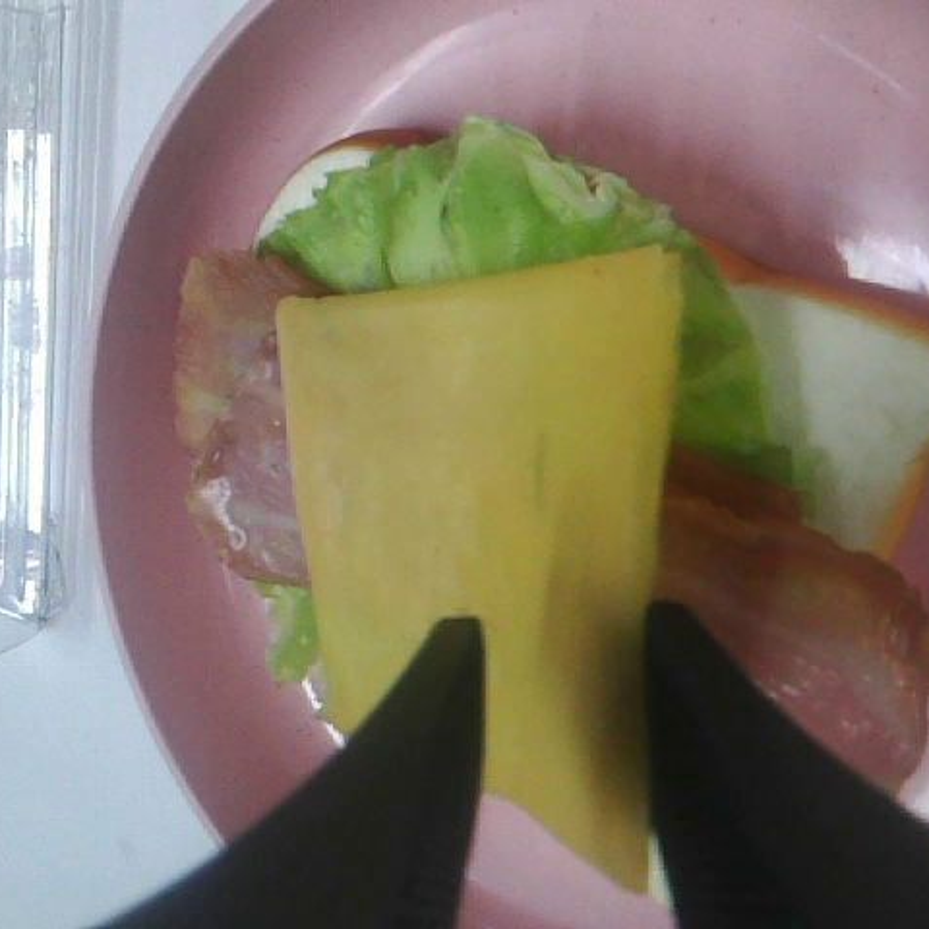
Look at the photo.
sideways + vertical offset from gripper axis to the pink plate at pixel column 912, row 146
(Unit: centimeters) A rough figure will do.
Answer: 5 cm right and 6 cm up, then it's aligned.
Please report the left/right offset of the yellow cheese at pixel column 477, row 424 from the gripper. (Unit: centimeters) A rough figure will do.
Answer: For the yellow cheese at pixel column 477, row 424: 1 cm left.
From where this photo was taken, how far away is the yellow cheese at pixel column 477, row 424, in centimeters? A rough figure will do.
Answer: Around 13 cm.
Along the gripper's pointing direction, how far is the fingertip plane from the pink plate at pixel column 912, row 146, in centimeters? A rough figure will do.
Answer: Still 5 cm.
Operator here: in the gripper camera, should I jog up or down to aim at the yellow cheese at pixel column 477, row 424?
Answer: Shift up.
